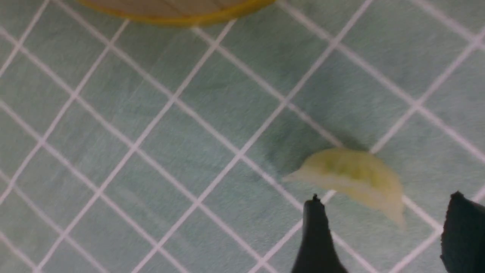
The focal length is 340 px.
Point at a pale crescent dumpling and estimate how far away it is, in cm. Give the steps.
Pixel: (346, 171)
Opposite edges: (347, 195), (365, 151)
Apparent span = √((365 - 347)² + (195 - 151)²) = 48 px
Actual span ≈ 2.4 cm
Depth = focal length · actual span / apparent span = 340 · 2.4 / 48 = 17.0 cm
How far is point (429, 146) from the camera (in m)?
0.172
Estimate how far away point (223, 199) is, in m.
0.198
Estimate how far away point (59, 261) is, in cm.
22.8
